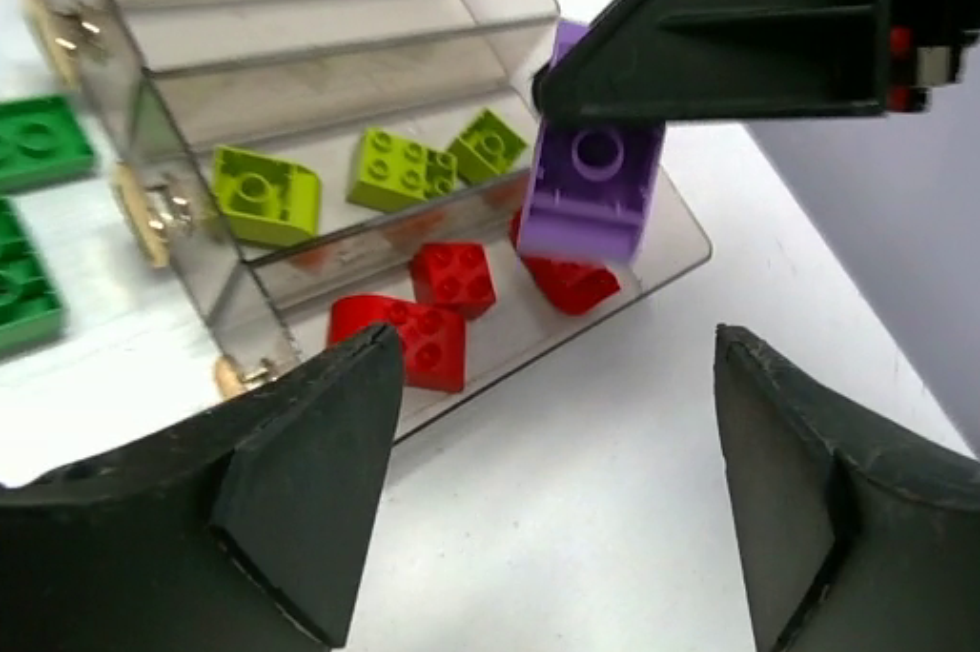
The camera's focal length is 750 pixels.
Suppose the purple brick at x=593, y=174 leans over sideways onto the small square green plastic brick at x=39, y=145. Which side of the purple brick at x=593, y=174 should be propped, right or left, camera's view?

left

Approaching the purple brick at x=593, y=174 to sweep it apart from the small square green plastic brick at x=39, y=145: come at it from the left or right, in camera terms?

left

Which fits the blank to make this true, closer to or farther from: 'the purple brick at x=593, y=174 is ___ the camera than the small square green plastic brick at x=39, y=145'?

closer to

